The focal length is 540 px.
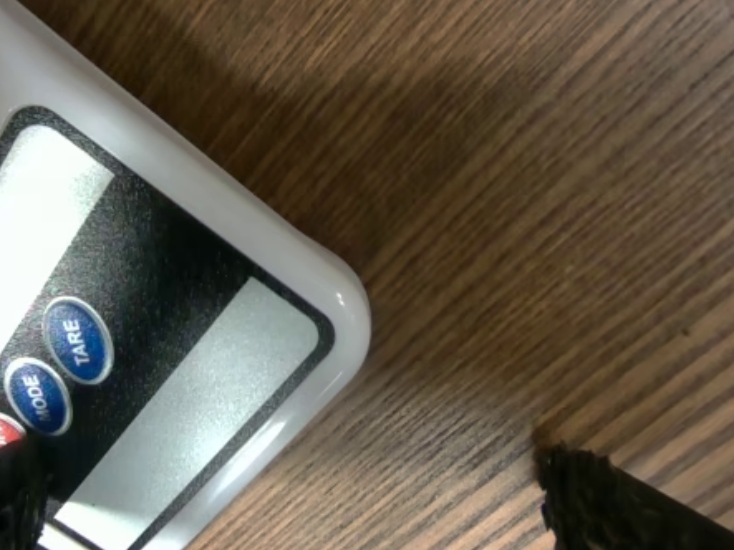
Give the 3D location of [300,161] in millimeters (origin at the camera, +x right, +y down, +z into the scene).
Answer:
(-11, -19, 90)

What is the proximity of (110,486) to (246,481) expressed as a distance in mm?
24

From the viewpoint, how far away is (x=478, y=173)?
0.295 ft

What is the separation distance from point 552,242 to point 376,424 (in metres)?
0.05

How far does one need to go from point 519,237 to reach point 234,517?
81 mm

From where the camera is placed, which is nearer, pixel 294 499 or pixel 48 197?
pixel 48 197

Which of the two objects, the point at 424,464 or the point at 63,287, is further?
the point at 424,464

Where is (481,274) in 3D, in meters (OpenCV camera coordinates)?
(0.019, 0.000, 0.095)

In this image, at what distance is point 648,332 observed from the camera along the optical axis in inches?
3.79

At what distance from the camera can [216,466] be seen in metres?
0.09

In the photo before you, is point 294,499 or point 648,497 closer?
point 648,497

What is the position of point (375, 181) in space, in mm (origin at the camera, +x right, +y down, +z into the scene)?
(1, -16, 91)

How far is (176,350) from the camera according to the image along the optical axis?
8.1 cm

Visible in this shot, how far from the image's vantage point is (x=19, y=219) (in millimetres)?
73

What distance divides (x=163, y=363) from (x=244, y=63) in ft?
0.17

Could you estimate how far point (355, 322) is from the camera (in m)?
0.08

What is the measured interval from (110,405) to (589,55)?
0.306 ft

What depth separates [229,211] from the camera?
0.08m

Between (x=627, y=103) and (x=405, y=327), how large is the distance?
0.05 metres

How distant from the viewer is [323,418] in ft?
0.34

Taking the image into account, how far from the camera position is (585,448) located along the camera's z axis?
0.10 meters
